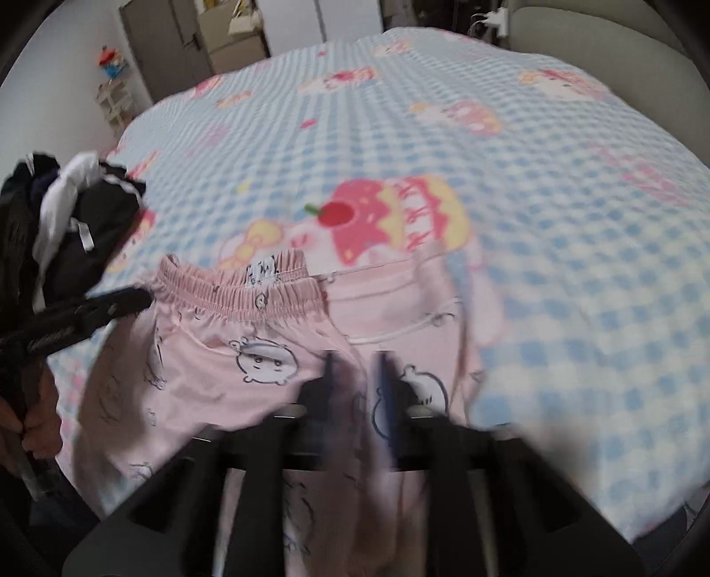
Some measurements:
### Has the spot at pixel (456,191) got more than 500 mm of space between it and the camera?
no

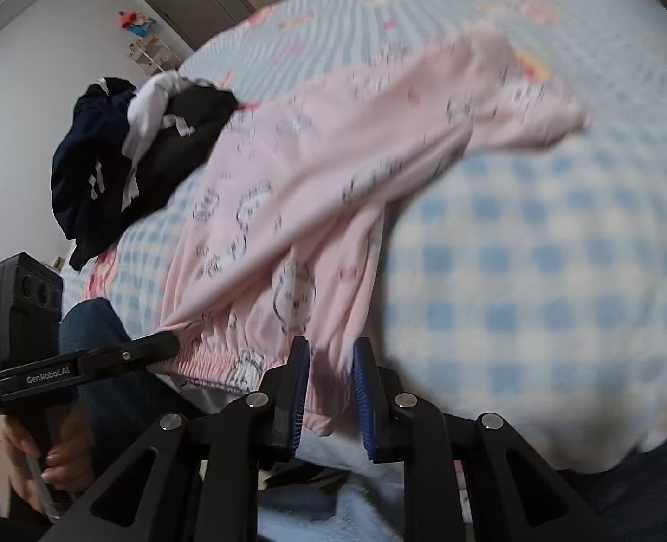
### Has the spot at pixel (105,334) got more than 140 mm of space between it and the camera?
yes

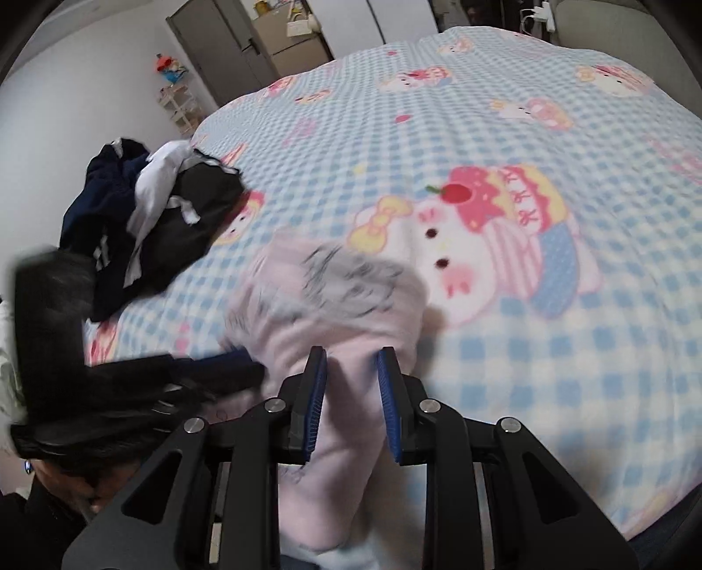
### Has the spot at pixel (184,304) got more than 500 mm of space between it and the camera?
no

